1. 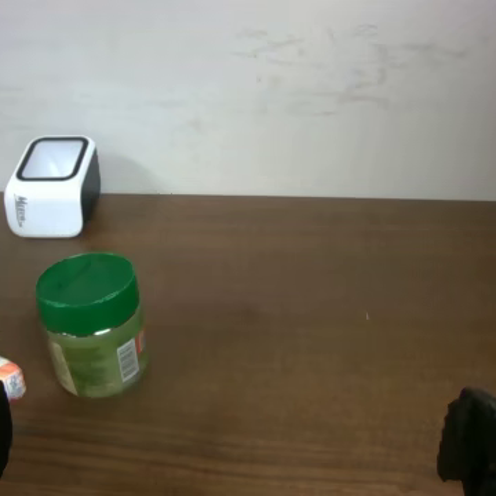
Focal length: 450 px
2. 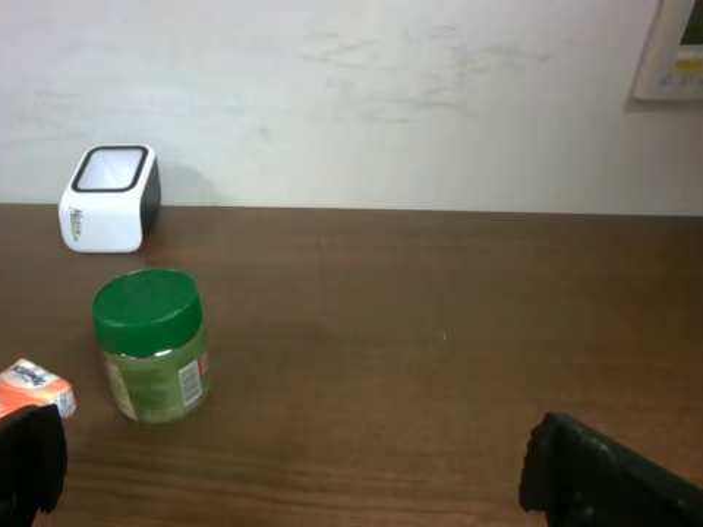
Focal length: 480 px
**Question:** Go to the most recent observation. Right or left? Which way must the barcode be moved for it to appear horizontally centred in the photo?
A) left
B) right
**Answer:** B

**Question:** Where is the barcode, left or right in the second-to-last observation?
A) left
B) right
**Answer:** A

